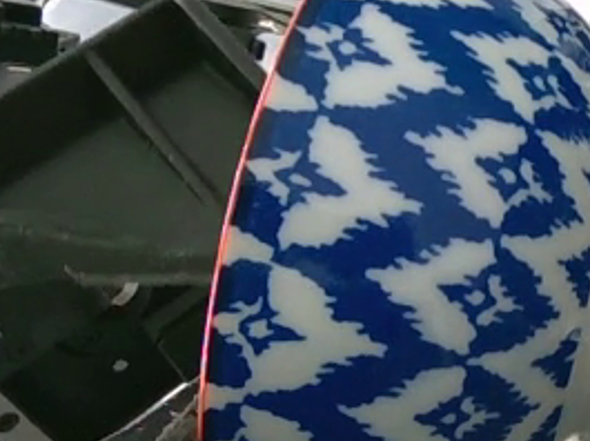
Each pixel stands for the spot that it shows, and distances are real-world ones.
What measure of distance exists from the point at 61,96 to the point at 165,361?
85 millimetres

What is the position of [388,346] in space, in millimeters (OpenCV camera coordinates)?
(11, 15, 103)

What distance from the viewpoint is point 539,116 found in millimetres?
108

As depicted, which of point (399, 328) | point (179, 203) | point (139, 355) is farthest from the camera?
point (139, 355)

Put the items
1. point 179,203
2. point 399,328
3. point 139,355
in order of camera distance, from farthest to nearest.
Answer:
point 139,355, point 179,203, point 399,328

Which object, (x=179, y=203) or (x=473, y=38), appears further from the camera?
(x=179, y=203)

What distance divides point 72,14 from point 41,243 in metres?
0.37

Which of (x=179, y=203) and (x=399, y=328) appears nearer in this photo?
(x=399, y=328)

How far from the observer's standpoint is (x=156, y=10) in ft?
0.61

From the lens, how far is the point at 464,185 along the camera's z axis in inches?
4.06

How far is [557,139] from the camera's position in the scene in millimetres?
108

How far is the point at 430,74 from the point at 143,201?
81 millimetres

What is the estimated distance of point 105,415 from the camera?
0.24 meters

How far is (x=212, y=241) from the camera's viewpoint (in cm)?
15.9

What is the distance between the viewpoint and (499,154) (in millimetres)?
104

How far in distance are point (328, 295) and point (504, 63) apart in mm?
37

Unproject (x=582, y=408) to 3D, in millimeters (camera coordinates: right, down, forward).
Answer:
(41, 27, 119)

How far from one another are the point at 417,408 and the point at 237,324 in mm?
24

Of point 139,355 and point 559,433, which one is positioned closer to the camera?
point 559,433

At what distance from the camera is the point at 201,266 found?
159mm

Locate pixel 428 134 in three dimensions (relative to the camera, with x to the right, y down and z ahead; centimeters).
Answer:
(1.6, -1.0, 10.4)

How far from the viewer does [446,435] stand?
0.11m
